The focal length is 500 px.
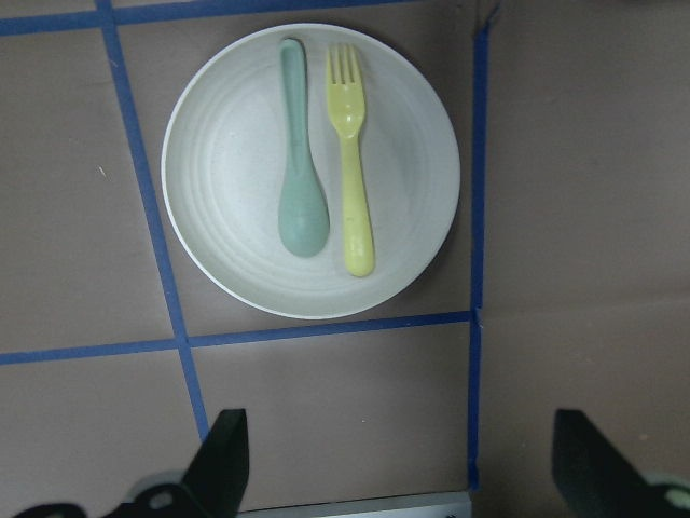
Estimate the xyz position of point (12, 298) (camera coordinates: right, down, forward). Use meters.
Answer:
(-0.249, 0.030, 0.367)

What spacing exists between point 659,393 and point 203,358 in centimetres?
39.5

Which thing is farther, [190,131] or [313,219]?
[313,219]

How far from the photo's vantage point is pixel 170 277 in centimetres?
37.4

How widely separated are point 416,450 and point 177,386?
21.6 cm

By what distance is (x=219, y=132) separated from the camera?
333mm

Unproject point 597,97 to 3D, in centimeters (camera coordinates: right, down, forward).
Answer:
(17.0, -11.0, 34.1)

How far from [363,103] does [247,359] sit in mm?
219

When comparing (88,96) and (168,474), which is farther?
(168,474)

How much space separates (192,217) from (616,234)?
0.314m

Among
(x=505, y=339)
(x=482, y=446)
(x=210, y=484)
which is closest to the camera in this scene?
(x=210, y=484)

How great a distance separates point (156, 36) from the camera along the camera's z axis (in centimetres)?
31.2

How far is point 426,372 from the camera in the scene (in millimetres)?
418

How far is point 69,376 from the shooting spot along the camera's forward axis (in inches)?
15.58

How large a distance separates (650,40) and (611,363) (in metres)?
0.253

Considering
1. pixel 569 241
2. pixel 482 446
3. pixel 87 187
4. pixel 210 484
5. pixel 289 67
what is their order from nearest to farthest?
pixel 210 484
pixel 289 67
pixel 87 187
pixel 569 241
pixel 482 446

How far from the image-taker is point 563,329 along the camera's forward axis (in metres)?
0.409

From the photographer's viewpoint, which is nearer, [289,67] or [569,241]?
[289,67]

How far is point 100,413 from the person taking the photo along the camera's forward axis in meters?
0.410

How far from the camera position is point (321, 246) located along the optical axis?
0.369m

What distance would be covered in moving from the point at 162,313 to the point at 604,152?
34.7 centimetres

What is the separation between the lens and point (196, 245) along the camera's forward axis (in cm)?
35.2

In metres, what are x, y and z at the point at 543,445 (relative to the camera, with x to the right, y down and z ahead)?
(0.177, 0.171, 0.455)
